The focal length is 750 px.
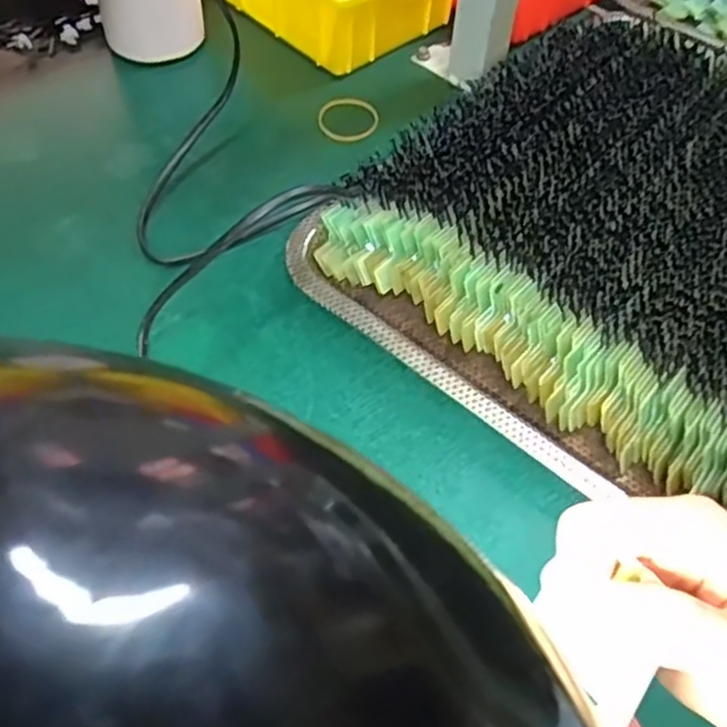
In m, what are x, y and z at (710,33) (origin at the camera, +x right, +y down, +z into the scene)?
(0.266, -0.253, 0.571)

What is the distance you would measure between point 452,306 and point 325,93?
226 mm

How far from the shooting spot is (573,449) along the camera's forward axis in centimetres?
36.3

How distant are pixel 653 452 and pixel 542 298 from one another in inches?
3.60

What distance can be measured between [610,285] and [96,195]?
307 millimetres

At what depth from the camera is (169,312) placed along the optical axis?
1.331 feet

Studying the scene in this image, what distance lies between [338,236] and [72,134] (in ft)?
0.67

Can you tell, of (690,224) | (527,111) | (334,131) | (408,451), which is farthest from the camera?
(334,131)

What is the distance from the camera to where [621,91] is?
0.47 meters

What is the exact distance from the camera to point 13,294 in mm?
405

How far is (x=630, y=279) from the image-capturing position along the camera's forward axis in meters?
0.38

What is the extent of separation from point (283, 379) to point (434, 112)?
0.676 feet

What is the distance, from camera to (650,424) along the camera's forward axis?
35.0 cm

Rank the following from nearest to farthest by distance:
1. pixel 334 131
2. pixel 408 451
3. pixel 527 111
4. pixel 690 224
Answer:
pixel 408 451
pixel 690 224
pixel 527 111
pixel 334 131

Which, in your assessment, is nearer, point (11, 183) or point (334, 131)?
point (11, 183)

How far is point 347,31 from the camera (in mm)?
510

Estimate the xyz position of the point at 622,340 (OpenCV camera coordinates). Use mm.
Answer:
(126, -11, 362)

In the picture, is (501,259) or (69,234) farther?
(69,234)

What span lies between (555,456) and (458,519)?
53mm

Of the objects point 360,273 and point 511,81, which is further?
point 511,81

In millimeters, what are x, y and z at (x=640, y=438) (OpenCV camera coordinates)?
(130, 35, 350)

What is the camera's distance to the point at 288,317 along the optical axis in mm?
406

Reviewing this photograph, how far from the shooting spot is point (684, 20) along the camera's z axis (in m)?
0.58
